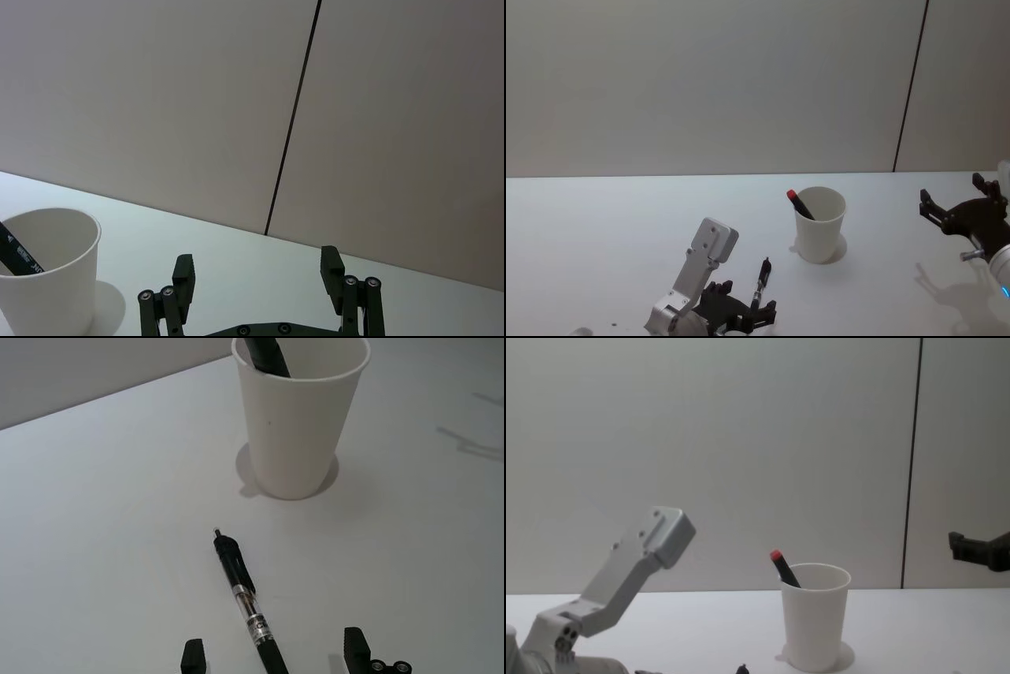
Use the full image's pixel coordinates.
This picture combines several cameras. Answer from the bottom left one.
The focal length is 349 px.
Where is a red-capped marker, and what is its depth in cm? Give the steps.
Pixel: (264, 344)
Endpoints: (250, 355), (278, 344)
Span in the image = sqrt((278 - 250)**2 + (355 - 344)**2) = 30 px
Real span ~ 1.6 cm
Distance from the camera = focal length * real span / span in the image = 349 * 1.6 / 30 = 18.6 cm
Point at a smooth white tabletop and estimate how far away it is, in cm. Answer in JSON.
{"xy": [83, 543], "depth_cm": 25.8}
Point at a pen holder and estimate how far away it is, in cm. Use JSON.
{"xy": [299, 419], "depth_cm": 22.1}
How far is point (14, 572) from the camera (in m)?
0.241
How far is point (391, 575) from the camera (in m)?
0.252
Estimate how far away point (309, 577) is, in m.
0.250
